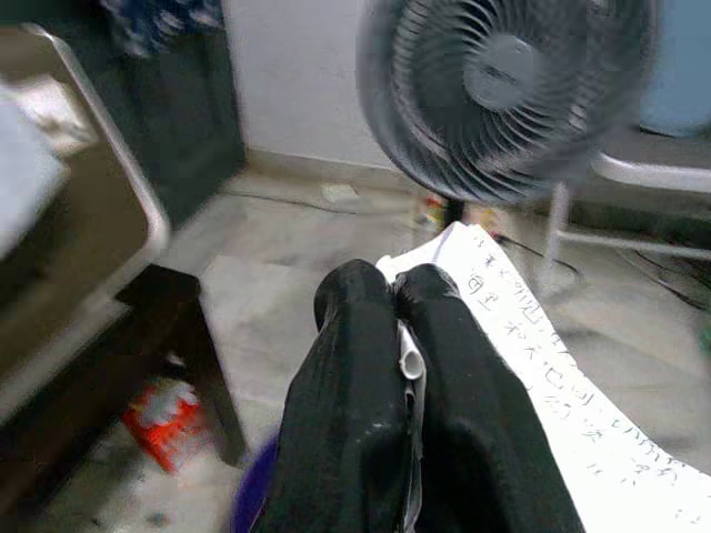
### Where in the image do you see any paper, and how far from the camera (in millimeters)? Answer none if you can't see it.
(523, 322), 112 millimeters

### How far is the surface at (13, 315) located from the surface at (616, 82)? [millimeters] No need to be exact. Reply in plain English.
The segment joining the surface at (13, 315) and the surface at (616, 82) has a length of 530 millimeters.

